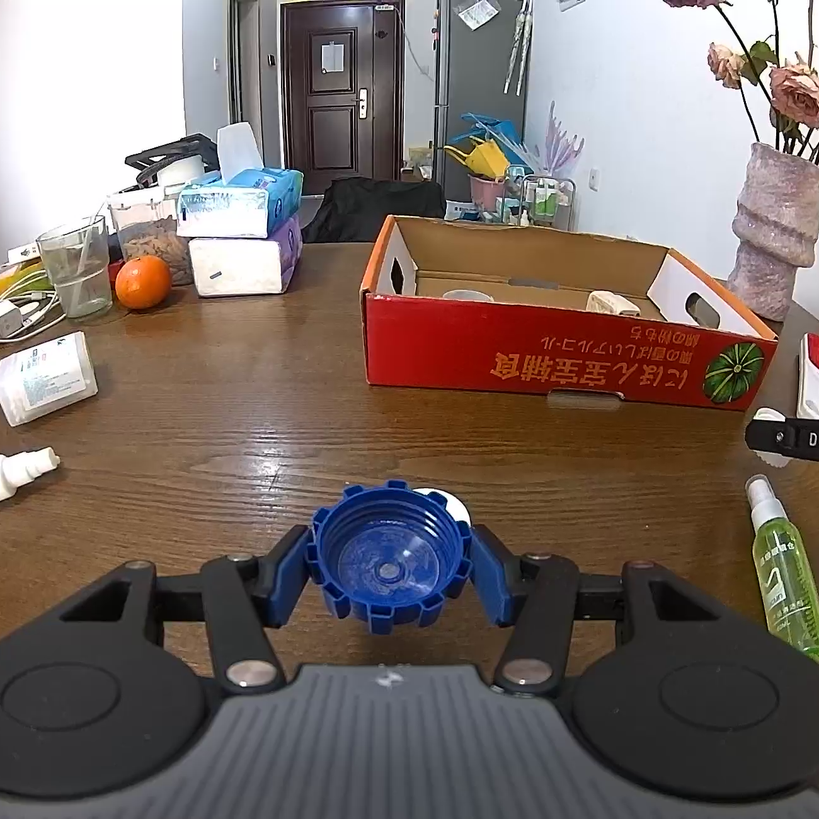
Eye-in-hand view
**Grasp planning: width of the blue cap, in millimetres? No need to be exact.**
around 47 millimeters

